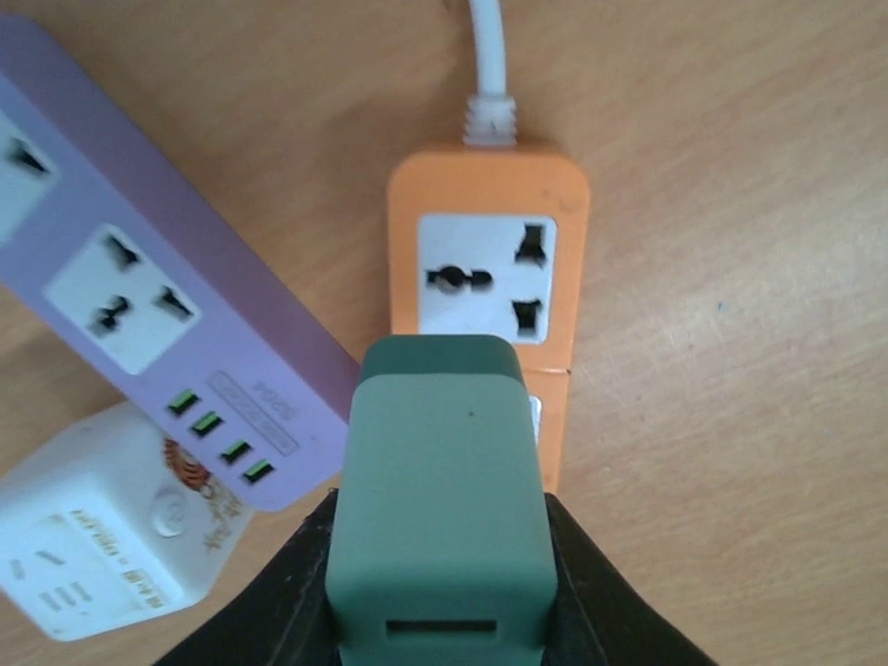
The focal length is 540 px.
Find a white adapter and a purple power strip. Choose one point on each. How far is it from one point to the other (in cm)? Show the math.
White adapter: pixel (121, 533), depth ~ 15.0 cm
Purple power strip: pixel (115, 250), depth ~ 14.4 cm
Difference in the image plane ~ 7.8 cm
Depth difference = 15.0 - 14.4 = 0.6 cm
Total distance = sqrt(difference in the image plane**2 + depth difference**2) = sqrt(7.8**2 + 0.6**2) = 7.8 cm
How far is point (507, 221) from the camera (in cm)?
13.1
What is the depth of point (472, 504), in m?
0.064
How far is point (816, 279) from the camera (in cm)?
16.0
